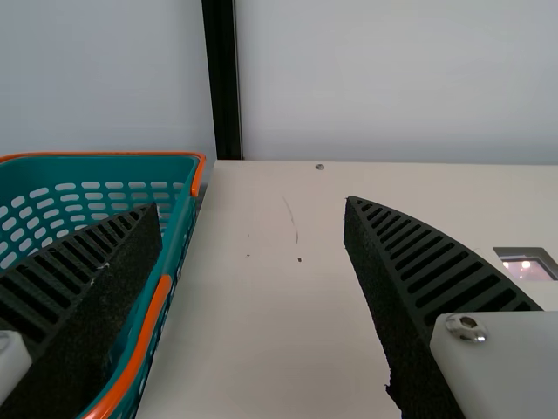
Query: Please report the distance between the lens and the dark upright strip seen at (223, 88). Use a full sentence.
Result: From the viewpoint of this photo, the dark upright strip seen at (223, 88) is 50.5 cm away.
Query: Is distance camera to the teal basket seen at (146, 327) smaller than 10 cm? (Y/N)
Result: N
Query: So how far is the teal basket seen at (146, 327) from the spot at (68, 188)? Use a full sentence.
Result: The teal basket seen at (146, 327) and the spot at (68, 188) are 36.3 cm apart.
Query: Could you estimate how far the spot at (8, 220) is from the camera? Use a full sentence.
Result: The camera sees the spot at (8, 220) at a depth of 44.1 cm.
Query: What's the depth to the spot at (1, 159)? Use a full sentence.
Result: The distance between the lens and the spot at (1, 159) is 45.1 cm.
